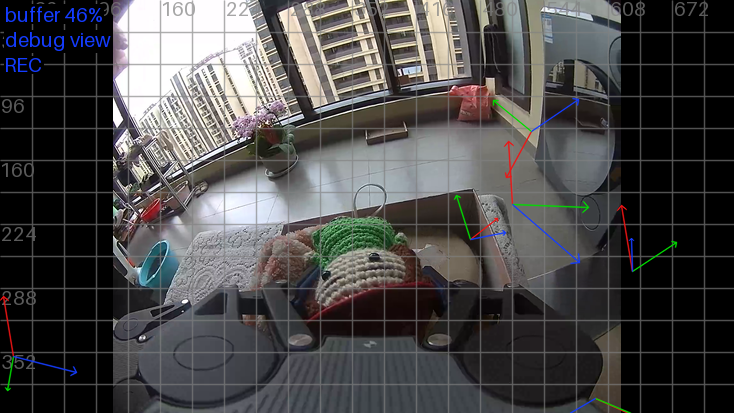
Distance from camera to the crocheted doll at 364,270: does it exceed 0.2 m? no
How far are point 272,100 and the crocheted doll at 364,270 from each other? 1.91 m
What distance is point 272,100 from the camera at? 1.59 m
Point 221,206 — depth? 1.54 m
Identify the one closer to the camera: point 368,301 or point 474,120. point 368,301
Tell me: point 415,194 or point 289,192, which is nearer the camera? point 415,194
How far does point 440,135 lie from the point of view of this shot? 1.43 m
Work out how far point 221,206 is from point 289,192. 0.65 m
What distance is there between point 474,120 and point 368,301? 1.71 m
